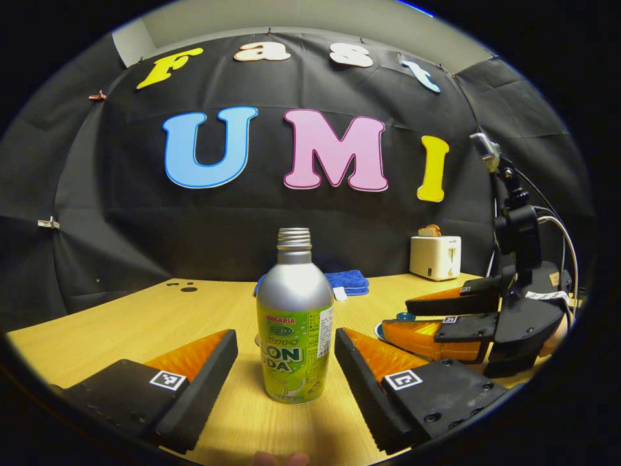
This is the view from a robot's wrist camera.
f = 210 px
Prompt: Compute the depth of pixel (x=376, y=365) in camera coordinates.
A) 46mm
B) 160mm
C) 25mm
D) 86mm
Response: D

Prompt: Compute the depth of the bench @ (x=144, y=323) in camera coordinates.
A) 126mm
B) 61mm
C) 260mm
Response: C

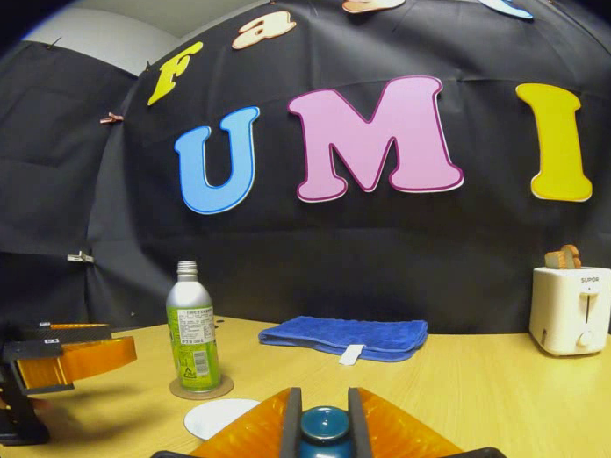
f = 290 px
Prompt: Compute the depth of the teacup lid @ (x=324, y=426) in camera coordinates.
A) 88mm
B) 46mm
C) 25mm
Response: A

Prompt: Compute the depth of pixel (x=256, y=130) in camera coordinates.
A) 741mm
B) 215mm
C) 1375mm
D) 399mm
Response: A

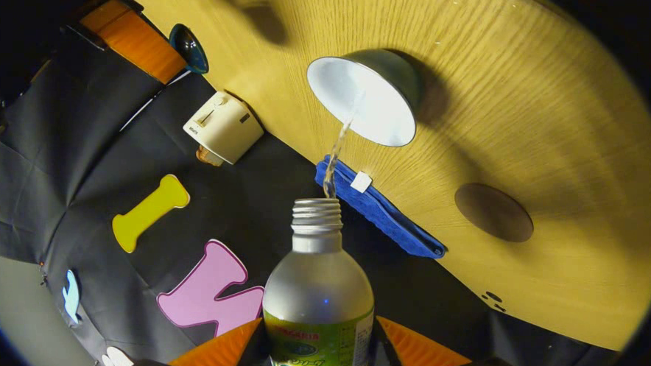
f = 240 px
Prompt: Compute the depth of pixel (x=427, y=311) in camera coordinates.
A) 444mm
B) 258mm
C) 764mm
D) 150mm
Response: A

Prompt: Compute the depth of pixel (x=388, y=198) in camera coordinates.
A) 417mm
B) 251mm
Response: A

